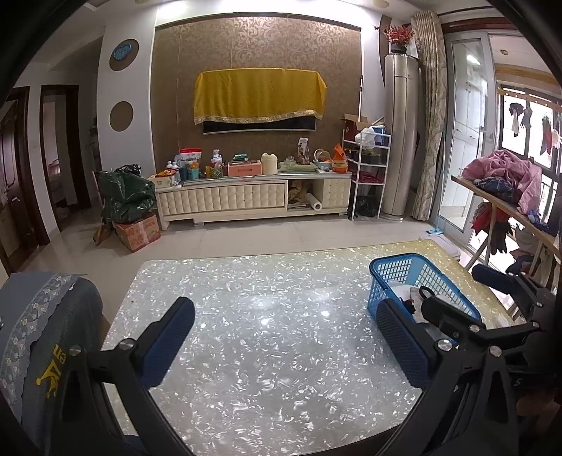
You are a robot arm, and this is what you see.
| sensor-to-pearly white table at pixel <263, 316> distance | 1.5 ft. |
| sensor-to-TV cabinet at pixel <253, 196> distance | 5.5 ft. |
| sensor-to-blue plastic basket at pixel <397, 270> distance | 1.5 ft. |
